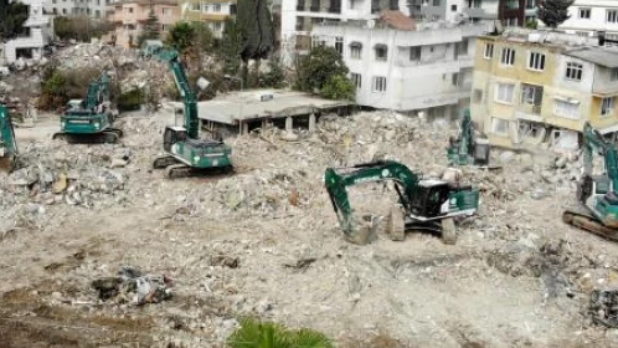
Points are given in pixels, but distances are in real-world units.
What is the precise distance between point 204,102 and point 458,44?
52.8 ft

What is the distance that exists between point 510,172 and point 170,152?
13708mm

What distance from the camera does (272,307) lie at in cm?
2547

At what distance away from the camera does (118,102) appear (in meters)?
53.2

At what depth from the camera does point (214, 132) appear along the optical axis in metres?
44.6

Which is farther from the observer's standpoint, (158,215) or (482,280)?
(158,215)

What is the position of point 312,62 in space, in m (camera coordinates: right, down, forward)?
(0.14, -6.14, 53.93)

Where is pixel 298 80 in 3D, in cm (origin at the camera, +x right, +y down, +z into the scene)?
(-63, -532, 5537)

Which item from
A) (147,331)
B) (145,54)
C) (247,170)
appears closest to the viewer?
(147,331)

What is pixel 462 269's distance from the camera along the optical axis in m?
28.3

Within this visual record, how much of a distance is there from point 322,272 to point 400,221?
470 centimetres

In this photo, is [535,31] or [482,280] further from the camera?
[535,31]

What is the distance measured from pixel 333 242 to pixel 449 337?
260 inches

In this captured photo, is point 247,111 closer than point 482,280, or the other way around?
point 482,280

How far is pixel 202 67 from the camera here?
6393 centimetres

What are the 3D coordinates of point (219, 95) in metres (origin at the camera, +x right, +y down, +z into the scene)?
(-5.16, -4.49, 55.29)

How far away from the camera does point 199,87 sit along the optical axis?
57987 millimetres

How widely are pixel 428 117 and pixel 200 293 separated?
102 ft

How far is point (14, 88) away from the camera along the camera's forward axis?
2353 inches

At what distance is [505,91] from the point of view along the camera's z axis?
1950 inches

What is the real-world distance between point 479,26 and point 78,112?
26.7 meters

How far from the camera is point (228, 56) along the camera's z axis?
204ft

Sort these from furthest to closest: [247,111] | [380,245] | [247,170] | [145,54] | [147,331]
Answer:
1. [145,54]
2. [247,111]
3. [247,170]
4. [380,245]
5. [147,331]
